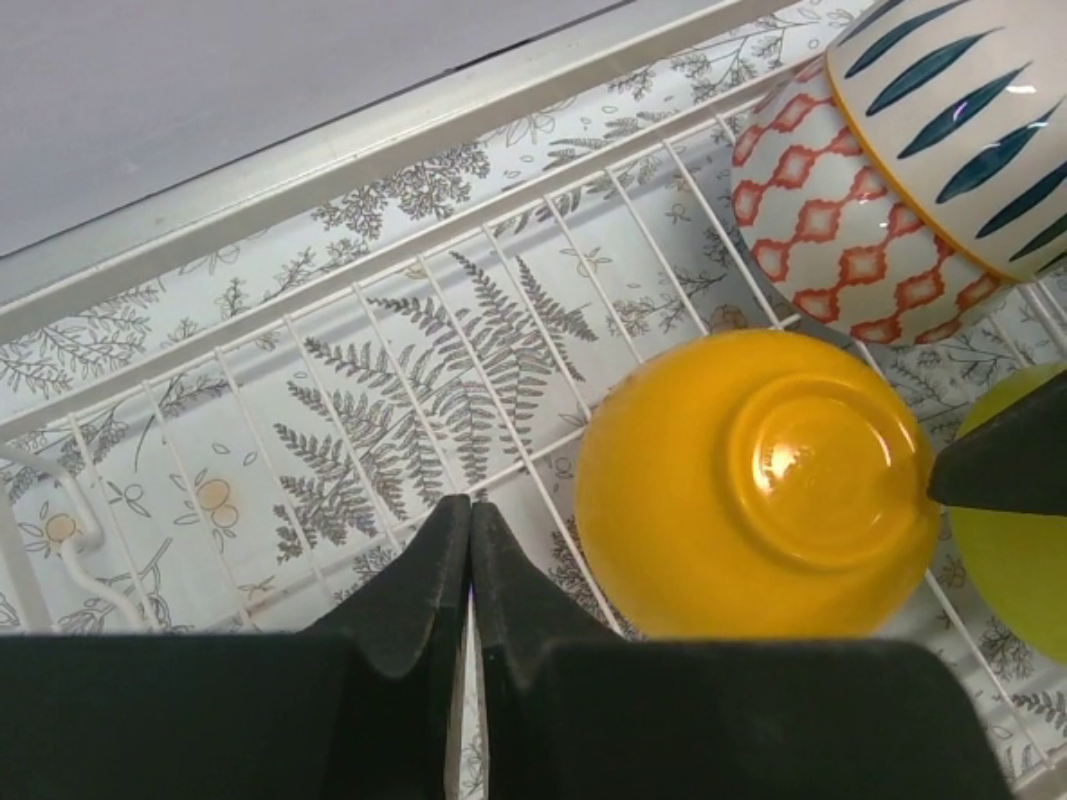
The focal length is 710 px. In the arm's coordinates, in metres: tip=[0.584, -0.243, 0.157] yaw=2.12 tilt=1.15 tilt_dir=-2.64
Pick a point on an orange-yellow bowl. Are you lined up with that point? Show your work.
Orange-yellow bowl: at (752, 503)
Spot straight below the gripper: (443, 566)
Error right in the picture ≈ 0.074 m
Error up in the picture ≈ 0.008 m
Picture right, in the arm's axes = (cos(yaw), sin(yaw)) = (cos(2.12), sin(2.12)) = (-0.522, 0.853)
Picture up, in the arm's axes = (-sin(yaw), cos(yaw)) = (-0.853, -0.522)
Move = error right × picture right + error up × picture up = 0.074 × (-0.522, 0.853) + 0.008 × (-0.853, -0.522) = (-0.045, 0.059) m
Target = tip + move = (0.584, -0.243) + (-0.045, 0.059) = (0.539, -0.184) m
Distance to move = √((-0.045)² + 0.059²) = 0.074 m
Lined up (within 0.02 m)? 0.074 ≥ 0.02, so no
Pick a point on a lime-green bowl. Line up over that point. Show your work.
Lime-green bowl: at (1013, 550)
Spot straight below the gripper: (443, 566)
Error right in the picture ≈ 0.179 m
Error up in the picture ≈ 0.001 m
Picture right, in the arm's axes = (cos(yaw), sin(yaw)) = (cos(2.12), sin(2.12)) = (-0.522, 0.853)
Picture up, in the arm's axes = (-sin(yaw), cos(yaw)) = (-0.853, -0.522)
Move = error right × picture right + error up × picture up = 0.179 × (-0.522, 0.853) + 0.001 × (-0.853, -0.522) = (-0.094, 0.152) m
Target = tip + move = (0.584, -0.243) + (-0.094, 0.152) = (0.490, -0.091) m
Distance to move = √((-0.094)² + 0.152²) = 0.179 m
Lined up already (within 0.02 m)? 0.179 ≥ 0.02, so no
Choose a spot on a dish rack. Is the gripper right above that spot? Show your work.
Dish rack: at (267, 377)
Spot straight below the gripper: (443, 566)
Error right in the picture ≈ -0.071 m
Error up in the picture ≈ 0.074 m
Picture right, in the arm's axes = (cos(yaw), sin(yaw)) = (cos(2.12), sin(2.12)) = (-0.522, 0.853)
Picture up, in the arm's axes = (-sin(yaw), cos(yaw)) = (-0.853, -0.522)
Move = error right × picture right + error up × picture up = -0.071 × (-0.522, 0.853) + 0.074 × (-0.853, -0.522) = (-0.026, -0.099) m
Target = tip + move = (0.584, -0.243) + (-0.026, -0.099) = (0.558, -0.342) m
Distance to move = √((-0.026)² + (-0.099)²) = 0.102 m
Lined up (within 0.02 m)? 0.102 ≥ 0.02, so no
